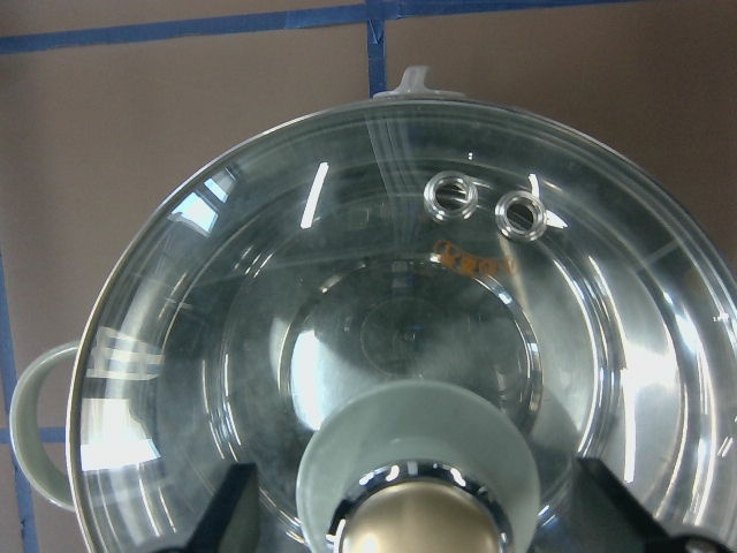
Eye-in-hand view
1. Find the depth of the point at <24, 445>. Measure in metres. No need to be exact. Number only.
0.22
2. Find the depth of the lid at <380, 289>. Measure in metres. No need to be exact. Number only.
0.27
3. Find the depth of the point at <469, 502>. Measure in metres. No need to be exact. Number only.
0.12
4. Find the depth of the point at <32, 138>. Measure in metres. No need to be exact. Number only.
0.32
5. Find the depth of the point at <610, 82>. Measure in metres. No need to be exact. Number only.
0.30
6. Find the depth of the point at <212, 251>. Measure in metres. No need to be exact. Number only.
0.21
